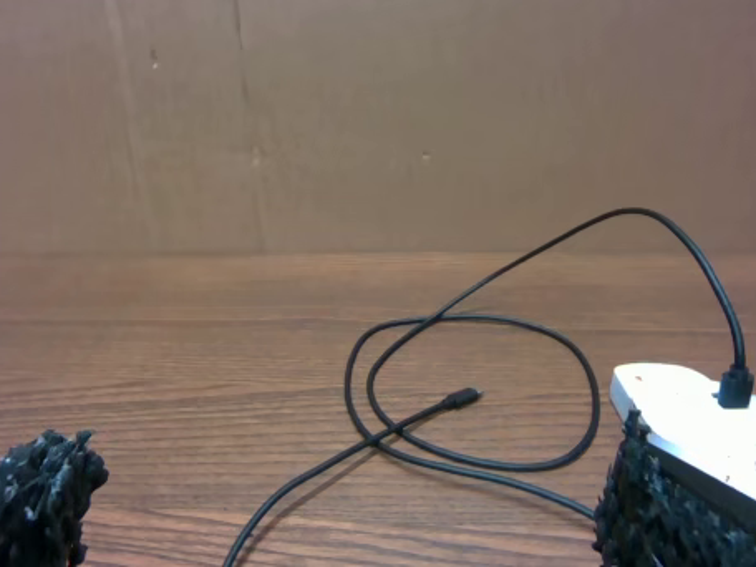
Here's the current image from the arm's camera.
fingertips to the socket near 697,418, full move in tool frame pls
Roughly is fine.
right 18 centimetres / down 12 centimetres / forward 16 centimetres

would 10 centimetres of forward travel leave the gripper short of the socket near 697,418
yes

